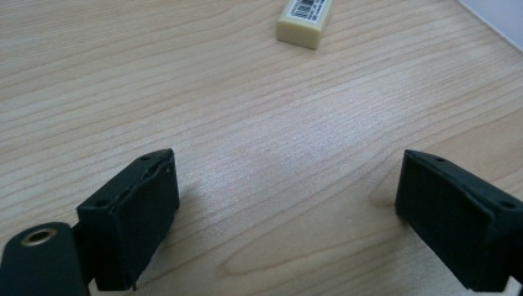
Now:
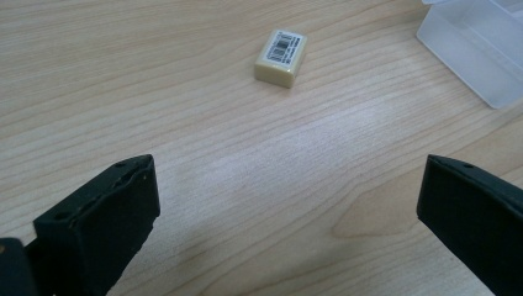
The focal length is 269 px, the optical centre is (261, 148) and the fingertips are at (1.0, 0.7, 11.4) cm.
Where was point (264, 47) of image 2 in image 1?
[287, 5]
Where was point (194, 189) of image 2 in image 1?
[213, 152]
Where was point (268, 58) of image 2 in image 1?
[292, 15]
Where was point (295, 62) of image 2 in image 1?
[322, 20]
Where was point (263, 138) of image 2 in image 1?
[288, 100]
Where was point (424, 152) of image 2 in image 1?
[471, 116]
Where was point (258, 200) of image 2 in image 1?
[284, 165]
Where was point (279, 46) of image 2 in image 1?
[304, 3]
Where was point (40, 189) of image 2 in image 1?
[44, 151]
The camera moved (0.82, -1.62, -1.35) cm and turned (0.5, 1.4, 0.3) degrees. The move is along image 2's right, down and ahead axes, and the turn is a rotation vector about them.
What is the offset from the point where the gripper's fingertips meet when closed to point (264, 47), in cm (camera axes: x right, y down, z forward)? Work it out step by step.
In image 1: (287, 5)
Lens distortion: small
Corrected for the turn = (287, 5) rotated by (-0.5, -1.4, -0.3) degrees = (280, 8)
Shift in y = 8 - 47 = -39 px
Pixels from centre = 8 - 148 = -140 px
Depth = (focal length * move down - pixels from centre * move ahead) / shift = (269 * (-1.62) - (-140) * (-1.35)) / (-39) = (-435.78 - 189) / (-39) = -624.78 / (-39) = 16.0 cm
Right of the camera = (x - centre x) * depth / focal length = (264 - 261) * 16.0 / 269 = 0.2 cm
Down from the camera = (y - centre y) * depth / focal length = (47 - 148) * 16.0 / 269 = -6.0 cm
From the fingertips = (right, down, depth) - fingertips = (0.2, -6.0, 16.0) - (1.0, 0.7, 11.4) = (-0.8, -6.7, 4.6) cm
Would the fingertips close on that exact spot? no
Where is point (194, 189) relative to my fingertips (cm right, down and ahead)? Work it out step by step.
In image 1: (213, 152)
Lens distortion: small
Corrected for the turn = (213, 152) rotated by (-0.5, -1.4, -0.3) degrees = (206, 155)
Shift in y = 155 - 189 = -34 px
Pixels from centre = 155 - 148 = 7 px
Depth = (focal length * move down - pixels from centre * move ahead) / shift = (269 * (-1.62) - 7 * (-1.35)) / (-34) = (-435.78 - (-9.45)) / (-34) = -426.33 / (-34) = 12.5 cm
Right of the camera = (x - centre x) * depth / focal length = (194 - 261) * 12.5 / 269 = -3.1 cm
Down from the camera = (y - centre y) * depth / focal length = (189 - 148) * 12.5 / 269 = 1.9 cm
From the fingertips = (right, down, depth) - fingertips = (-3.1, 1.9, 12.5) - (1.0, 0.7, 11.4) = (-4.1, 1.2, 1.1) cm
Would the fingertips close on that exact spot? maybe
